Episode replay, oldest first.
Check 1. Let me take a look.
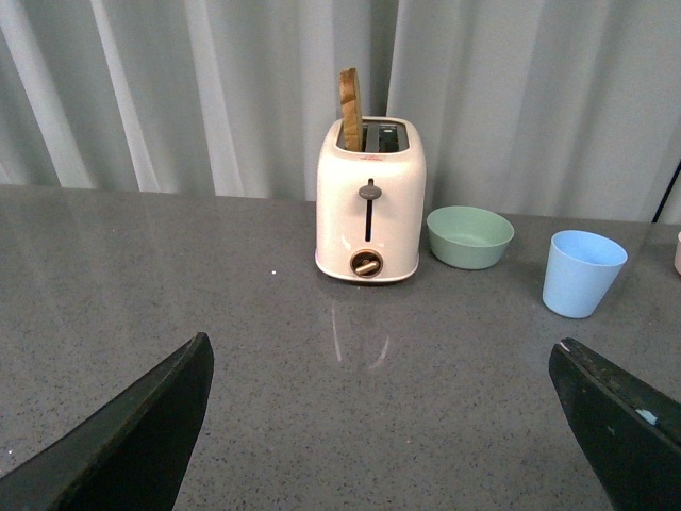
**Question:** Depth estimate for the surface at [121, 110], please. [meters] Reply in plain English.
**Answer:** Around 0.693 meters.

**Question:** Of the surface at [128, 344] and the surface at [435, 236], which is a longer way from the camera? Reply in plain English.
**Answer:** That's the surface at [435, 236].

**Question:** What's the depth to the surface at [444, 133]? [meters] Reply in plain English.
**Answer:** Roughly 0.696 meters.

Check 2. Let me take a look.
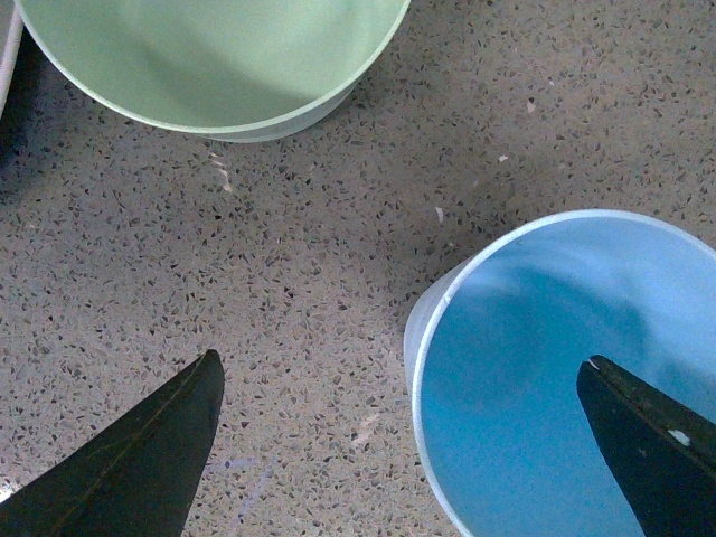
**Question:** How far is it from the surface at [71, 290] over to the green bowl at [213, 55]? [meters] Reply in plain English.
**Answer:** About 0.103 meters apart.

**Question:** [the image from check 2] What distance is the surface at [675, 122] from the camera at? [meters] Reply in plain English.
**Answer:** That's 0.182 meters.

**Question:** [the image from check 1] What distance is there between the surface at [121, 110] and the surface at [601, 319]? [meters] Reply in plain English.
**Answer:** It comes to 0.765 meters.

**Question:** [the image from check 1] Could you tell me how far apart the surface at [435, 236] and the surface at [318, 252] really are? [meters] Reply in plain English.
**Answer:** They're about 0.161 meters apart.

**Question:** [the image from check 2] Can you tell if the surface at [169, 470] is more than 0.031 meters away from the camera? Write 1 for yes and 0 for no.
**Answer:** 1

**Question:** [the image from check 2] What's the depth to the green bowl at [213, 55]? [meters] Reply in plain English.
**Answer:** Depth: 0.166 meters.

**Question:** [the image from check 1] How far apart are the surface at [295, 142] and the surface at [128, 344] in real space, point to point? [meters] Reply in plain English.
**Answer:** I'd say 0.432 meters.

